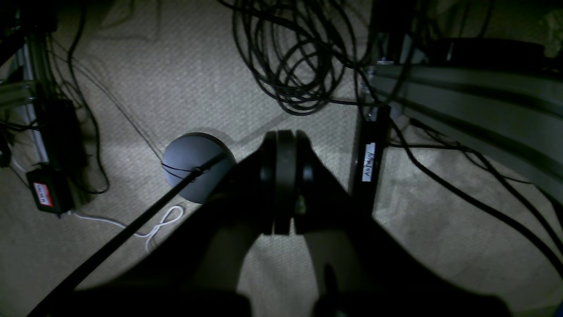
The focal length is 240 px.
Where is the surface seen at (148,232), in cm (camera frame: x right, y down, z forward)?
(-50.9, 26.3, 87.9)

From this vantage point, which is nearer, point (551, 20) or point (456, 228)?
point (551, 20)

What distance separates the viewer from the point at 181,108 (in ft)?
2.266

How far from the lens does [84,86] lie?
27.39 inches

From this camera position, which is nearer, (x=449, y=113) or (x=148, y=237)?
(x=449, y=113)

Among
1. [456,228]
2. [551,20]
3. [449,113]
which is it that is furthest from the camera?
[456,228]

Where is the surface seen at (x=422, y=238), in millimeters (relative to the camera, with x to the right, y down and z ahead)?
(442, 252, 772)

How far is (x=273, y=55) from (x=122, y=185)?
669mm

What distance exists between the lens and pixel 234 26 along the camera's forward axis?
0.593 m

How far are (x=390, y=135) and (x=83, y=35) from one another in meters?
0.881

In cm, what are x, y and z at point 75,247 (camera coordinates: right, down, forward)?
(-86.2, 35.4, 96.4)

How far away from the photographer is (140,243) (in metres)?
0.903

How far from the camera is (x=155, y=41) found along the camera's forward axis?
0.627m

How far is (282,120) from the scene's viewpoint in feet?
2.206

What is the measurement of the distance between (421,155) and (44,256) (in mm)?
1519

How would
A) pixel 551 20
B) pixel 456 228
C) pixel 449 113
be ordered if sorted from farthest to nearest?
pixel 456 228, pixel 551 20, pixel 449 113

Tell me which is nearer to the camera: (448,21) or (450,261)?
(448,21)

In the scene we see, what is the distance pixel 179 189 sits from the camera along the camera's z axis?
61.4cm

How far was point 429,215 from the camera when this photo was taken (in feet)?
2.423

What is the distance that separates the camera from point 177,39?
0.620 m

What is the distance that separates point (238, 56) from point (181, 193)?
18.22 inches

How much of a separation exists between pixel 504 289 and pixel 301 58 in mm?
1031

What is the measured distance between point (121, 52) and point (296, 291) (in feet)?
3.241
